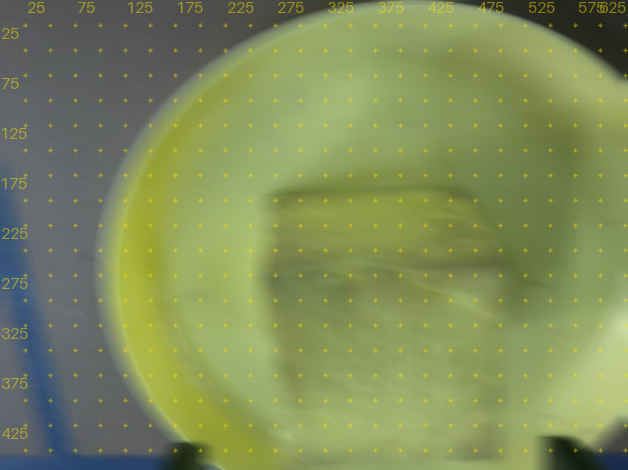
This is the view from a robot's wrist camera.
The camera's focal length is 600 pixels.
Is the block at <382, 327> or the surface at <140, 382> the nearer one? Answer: the block at <382, 327>
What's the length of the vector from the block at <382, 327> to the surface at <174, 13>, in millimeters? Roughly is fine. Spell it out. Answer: one hundred nine millimetres
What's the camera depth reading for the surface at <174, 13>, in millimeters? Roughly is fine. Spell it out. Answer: one hundred seventy-six millimetres
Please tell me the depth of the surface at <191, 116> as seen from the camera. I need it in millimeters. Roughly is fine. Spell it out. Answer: one hundred seventy-six millimetres
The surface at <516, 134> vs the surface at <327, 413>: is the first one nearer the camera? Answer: no
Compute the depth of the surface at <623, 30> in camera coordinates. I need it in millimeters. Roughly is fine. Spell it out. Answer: one hundred seventy-four millimetres
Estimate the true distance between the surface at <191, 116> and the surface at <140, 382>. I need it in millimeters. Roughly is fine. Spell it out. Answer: ninety-two millimetres
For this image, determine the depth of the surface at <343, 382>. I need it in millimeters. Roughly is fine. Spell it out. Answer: one hundred fifty-two millimetres
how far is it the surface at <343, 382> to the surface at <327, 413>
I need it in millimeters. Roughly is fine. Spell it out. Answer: eleven millimetres
